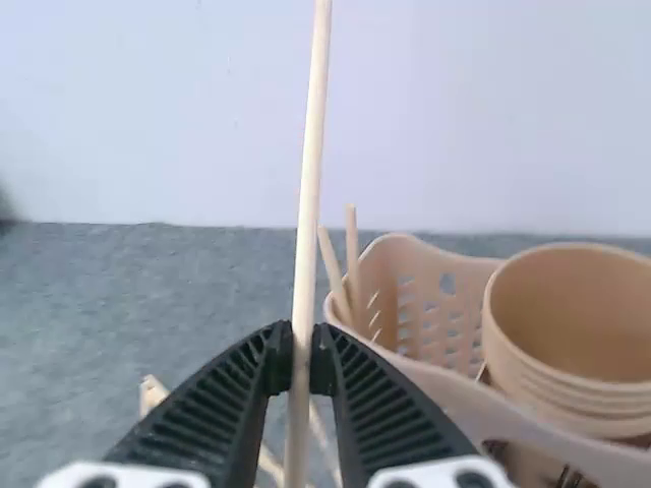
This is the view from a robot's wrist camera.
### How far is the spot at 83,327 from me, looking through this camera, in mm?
468 millimetres

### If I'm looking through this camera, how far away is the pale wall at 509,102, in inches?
16.5 inches

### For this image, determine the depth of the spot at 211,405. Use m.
0.095 metres

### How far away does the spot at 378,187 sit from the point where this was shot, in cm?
51.4 centimetres

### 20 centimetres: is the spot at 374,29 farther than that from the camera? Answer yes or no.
Yes

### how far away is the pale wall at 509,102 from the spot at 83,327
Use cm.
46.4 centimetres

